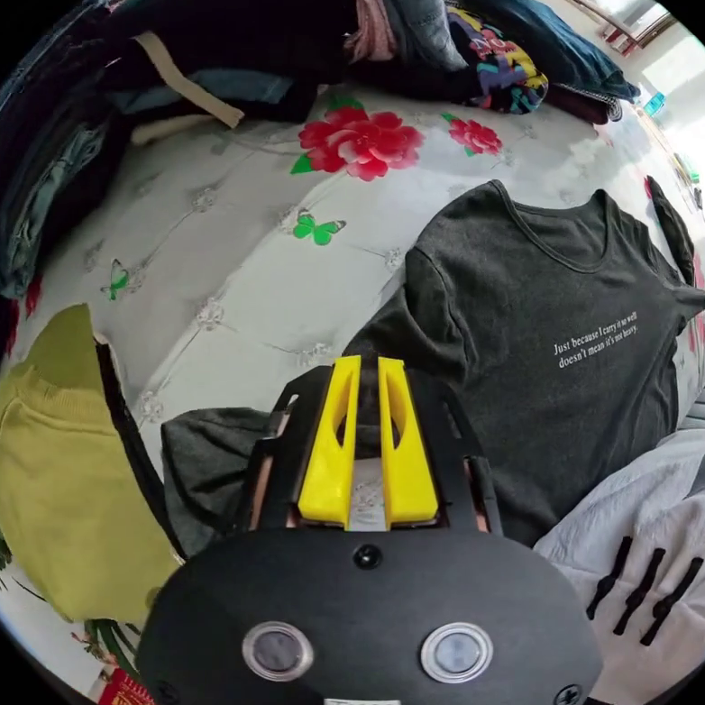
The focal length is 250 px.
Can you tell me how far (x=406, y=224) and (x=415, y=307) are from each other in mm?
91

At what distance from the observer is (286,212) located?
24.3 centimetres

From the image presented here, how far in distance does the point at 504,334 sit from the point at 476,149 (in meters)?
0.262

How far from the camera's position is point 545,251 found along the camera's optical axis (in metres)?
0.240

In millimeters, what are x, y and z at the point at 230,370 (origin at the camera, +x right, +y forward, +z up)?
(-119, 231, -17)

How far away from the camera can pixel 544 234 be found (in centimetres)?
24.2

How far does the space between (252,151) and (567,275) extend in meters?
0.423

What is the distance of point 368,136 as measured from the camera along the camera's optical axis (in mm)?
252

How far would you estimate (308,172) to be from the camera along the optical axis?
247 mm

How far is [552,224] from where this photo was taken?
24.3 centimetres

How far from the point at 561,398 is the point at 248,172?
0.447 metres

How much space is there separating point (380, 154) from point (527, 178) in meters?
0.212

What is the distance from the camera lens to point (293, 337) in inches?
9.24

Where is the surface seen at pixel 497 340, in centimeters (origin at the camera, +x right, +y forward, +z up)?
(14.7, 23.2, 1.3)

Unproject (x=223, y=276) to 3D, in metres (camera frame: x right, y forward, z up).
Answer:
(-0.133, 0.237, 0.078)

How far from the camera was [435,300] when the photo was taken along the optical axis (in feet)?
0.769

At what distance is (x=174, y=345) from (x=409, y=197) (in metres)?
0.297

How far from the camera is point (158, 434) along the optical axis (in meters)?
0.225
